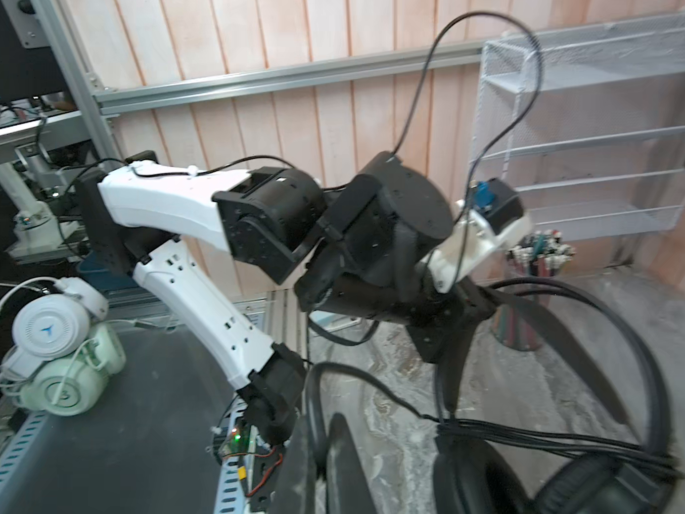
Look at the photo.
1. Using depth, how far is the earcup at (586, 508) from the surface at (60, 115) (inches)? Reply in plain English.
~37.9 inches
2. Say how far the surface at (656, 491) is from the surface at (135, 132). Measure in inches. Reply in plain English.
Around 29.3 inches.
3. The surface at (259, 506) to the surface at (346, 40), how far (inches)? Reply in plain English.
It comes to 25.5 inches.
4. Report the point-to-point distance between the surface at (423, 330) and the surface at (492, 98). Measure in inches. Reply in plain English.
approx 16.9 inches
